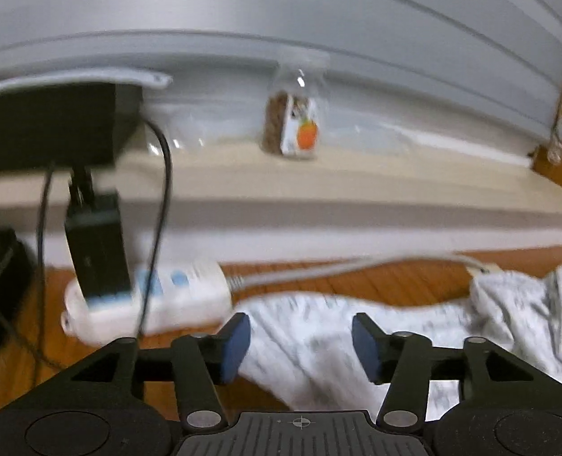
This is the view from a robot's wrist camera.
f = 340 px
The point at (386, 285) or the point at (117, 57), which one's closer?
The point at (117, 57)
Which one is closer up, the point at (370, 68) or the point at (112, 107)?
The point at (112, 107)
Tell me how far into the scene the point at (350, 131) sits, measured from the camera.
About 30.6 cm
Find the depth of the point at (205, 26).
About 25.8 cm
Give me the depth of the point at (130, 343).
About 8.9 cm
